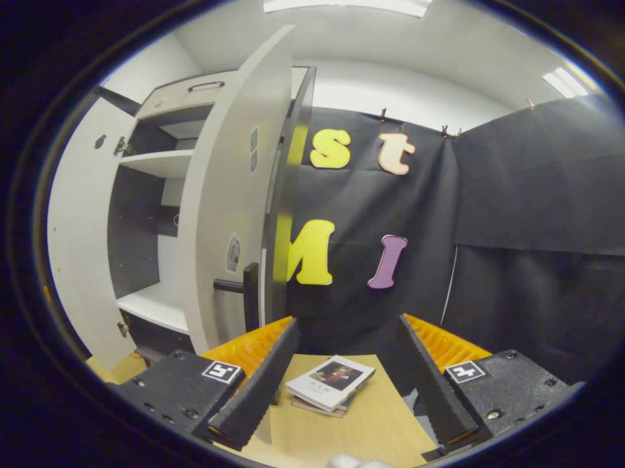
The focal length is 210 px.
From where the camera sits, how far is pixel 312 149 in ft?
3.046

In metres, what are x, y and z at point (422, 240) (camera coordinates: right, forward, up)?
(0.531, 0.908, -0.036)

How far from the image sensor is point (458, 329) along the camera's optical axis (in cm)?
75.8

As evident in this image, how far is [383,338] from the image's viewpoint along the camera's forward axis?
37.18 inches

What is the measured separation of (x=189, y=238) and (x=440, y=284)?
1.096 metres

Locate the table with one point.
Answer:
(375, 422)

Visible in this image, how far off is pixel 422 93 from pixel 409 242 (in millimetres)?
1080

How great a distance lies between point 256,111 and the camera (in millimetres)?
183

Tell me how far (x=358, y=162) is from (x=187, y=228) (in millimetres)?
944

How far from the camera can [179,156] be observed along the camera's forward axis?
14.01 inches

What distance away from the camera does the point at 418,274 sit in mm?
909

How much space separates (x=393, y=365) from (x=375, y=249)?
831 millimetres

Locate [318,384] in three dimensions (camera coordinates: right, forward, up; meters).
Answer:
(-0.005, 0.510, -0.552)

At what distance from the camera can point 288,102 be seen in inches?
13.73

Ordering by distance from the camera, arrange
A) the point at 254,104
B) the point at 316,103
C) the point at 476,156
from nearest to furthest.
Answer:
1. the point at 254,104
2. the point at 476,156
3. the point at 316,103

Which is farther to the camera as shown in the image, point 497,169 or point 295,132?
point 497,169

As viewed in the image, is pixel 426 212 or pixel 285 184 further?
pixel 426 212

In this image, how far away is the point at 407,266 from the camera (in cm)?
92.3
